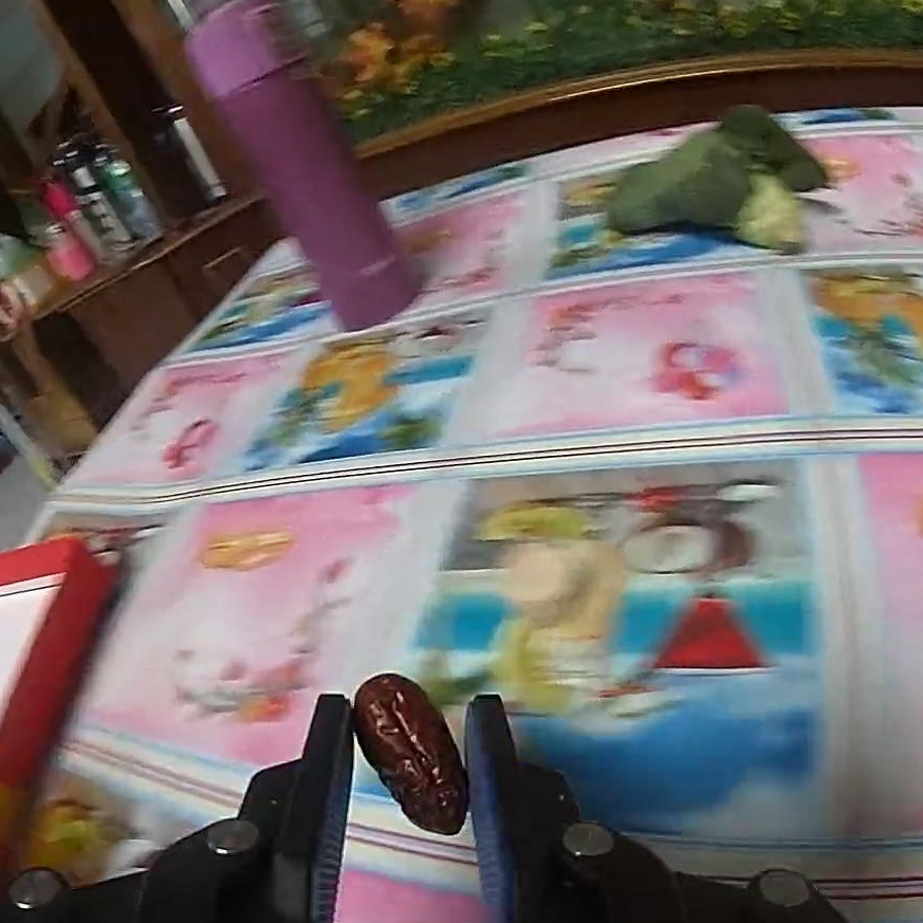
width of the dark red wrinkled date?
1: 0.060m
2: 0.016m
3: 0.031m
2
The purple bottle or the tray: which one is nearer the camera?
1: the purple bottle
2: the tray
2
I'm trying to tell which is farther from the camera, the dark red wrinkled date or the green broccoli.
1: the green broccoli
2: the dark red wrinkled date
1
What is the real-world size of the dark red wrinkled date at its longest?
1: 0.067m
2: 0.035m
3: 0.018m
2
